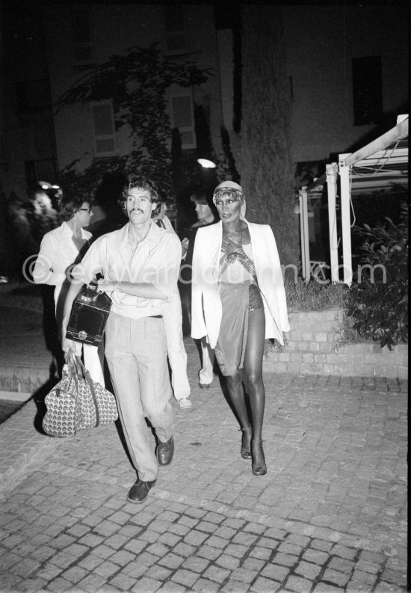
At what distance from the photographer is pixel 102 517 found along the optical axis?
3133 mm

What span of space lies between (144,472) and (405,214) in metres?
5.56

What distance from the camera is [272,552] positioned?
270 cm

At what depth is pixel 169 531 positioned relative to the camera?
2.95 meters

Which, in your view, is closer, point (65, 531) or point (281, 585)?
point (281, 585)

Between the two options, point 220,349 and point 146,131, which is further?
point 146,131

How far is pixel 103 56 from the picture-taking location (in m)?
17.9

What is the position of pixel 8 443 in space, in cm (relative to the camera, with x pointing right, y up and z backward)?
(-173, -129, -417)

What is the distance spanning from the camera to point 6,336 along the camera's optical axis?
921cm

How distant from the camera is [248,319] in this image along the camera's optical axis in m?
3.58

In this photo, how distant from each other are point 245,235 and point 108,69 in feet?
54.7

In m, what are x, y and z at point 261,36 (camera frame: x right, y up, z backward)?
(0.94, 4.32, -7.88)

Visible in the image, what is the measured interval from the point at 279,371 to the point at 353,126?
13.6 meters

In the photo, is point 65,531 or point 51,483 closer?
point 65,531

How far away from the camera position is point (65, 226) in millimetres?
5105

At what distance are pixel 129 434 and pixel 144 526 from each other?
576 millimetres

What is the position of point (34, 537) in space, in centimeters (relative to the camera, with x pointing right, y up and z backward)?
(-106, -150, -295)

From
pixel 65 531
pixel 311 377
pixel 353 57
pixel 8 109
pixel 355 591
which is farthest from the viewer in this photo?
pixel 8 109

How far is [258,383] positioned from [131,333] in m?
1.05

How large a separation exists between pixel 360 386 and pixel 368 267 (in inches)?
78.8

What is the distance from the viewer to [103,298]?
123 inches

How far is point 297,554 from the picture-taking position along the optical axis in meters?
2.67

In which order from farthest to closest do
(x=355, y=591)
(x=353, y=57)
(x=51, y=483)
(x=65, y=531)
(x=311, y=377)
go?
(x=353, y=57), (x=311, y=377), (x=51, y=483), (x=65, y=531), (x=355, y=591)
